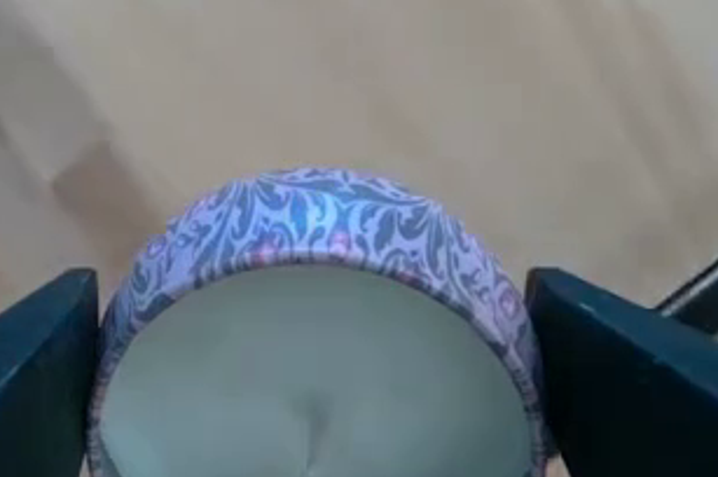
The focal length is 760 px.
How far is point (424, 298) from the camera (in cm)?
9.0
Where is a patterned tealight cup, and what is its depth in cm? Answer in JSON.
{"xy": [321, 433], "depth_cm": 9.7}
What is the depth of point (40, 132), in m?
0.387
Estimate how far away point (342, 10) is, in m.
0.231
